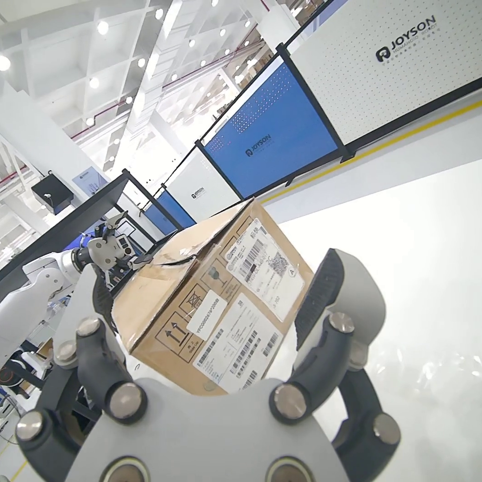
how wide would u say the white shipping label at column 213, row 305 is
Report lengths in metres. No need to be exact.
0.03 m
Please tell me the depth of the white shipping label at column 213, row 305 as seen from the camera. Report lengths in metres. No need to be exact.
0.25 m
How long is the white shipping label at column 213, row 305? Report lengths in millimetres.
46 mm
